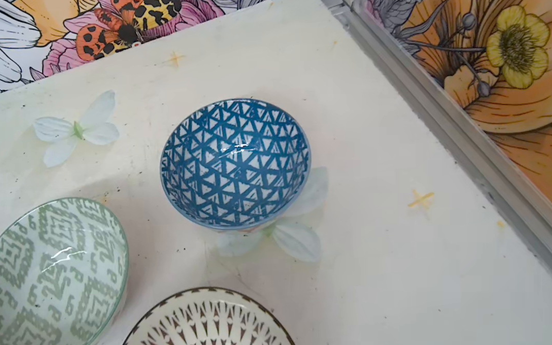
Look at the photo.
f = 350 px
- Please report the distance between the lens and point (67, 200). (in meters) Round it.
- Somewhere near 0.25m.
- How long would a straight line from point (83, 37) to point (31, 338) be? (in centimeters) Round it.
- Around 36cm, point to point.
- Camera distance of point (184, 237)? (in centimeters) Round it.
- I'd estimate 30cm.
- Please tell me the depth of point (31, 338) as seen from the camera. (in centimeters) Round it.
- 23cm, roughly.
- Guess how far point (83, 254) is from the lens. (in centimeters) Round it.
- Roughly 28cm.
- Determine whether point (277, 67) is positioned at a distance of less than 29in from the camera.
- yes
